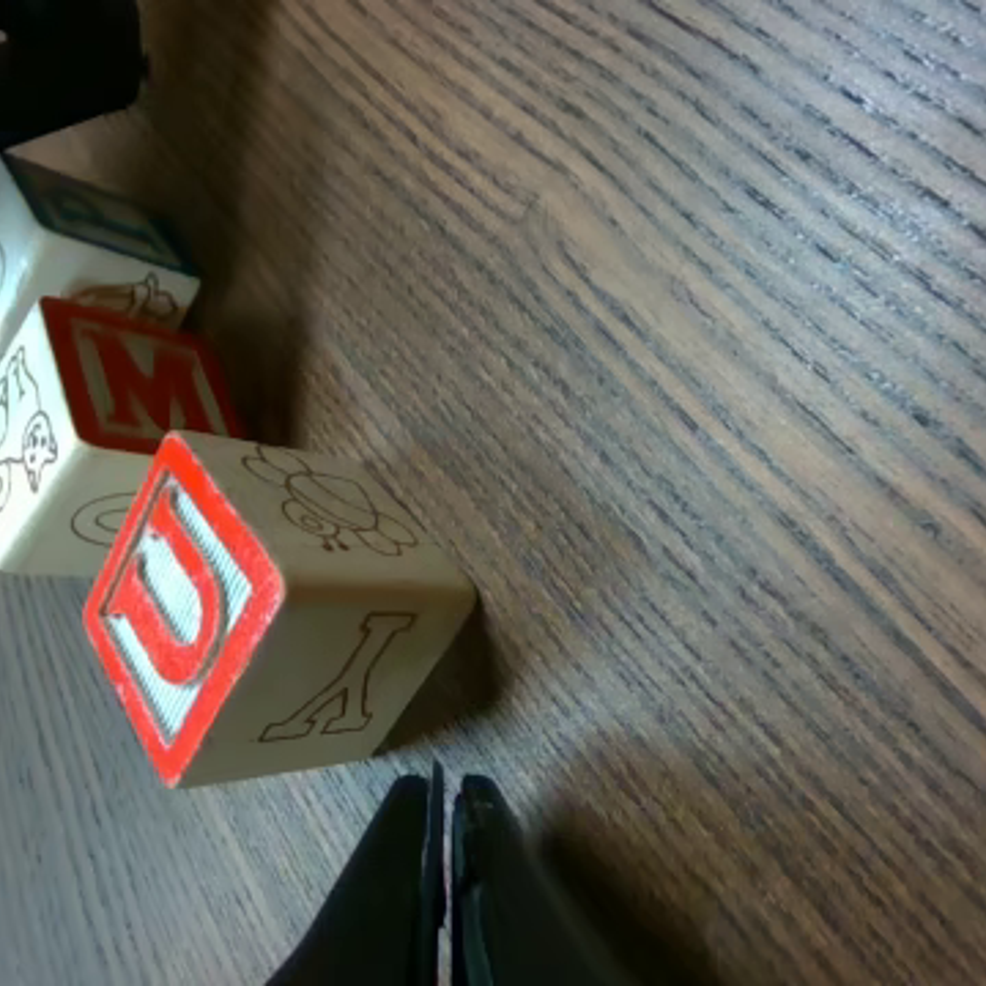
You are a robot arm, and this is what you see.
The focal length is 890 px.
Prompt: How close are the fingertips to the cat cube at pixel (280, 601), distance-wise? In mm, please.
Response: 30 mm

